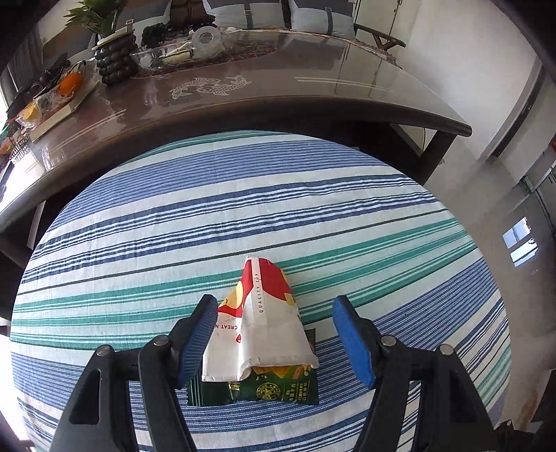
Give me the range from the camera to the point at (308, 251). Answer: ~16.3cm
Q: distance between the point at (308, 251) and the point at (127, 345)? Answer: ~16.0cm
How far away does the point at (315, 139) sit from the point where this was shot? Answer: ~23.1cm
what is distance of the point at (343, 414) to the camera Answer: ~10.7cm
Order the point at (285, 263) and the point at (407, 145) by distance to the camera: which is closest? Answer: The point at (285, 263)
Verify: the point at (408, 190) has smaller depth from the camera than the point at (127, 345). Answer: Nope
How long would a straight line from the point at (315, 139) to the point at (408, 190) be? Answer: ~12.6cm
